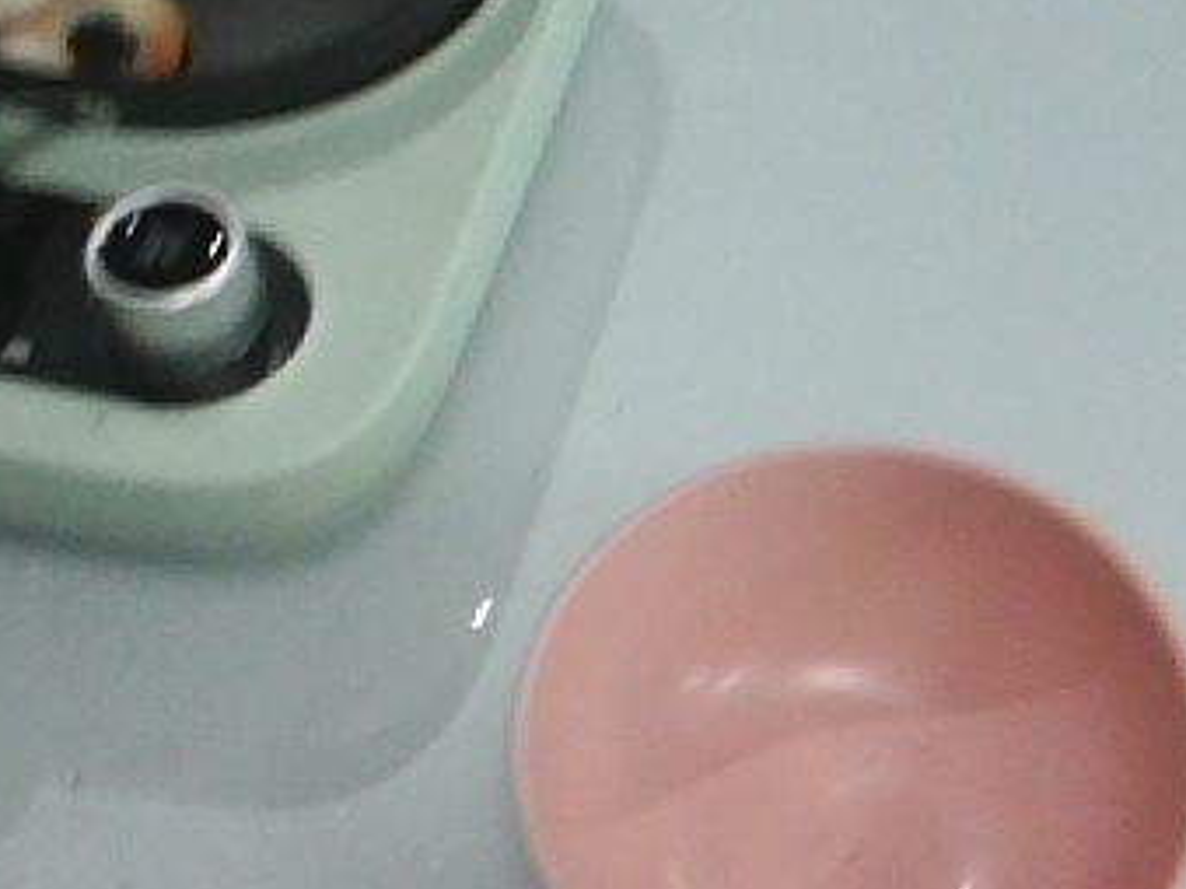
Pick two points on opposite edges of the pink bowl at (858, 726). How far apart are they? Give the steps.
Real size ≈ 13.1 cm
Edge pixels: (526, 822), (1185, 662)
Apparent size = √((1185 - 526)² + (822 - 662)²) = 678 px
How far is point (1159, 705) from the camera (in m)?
0.34
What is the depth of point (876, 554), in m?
0.38
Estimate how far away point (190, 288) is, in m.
0.35
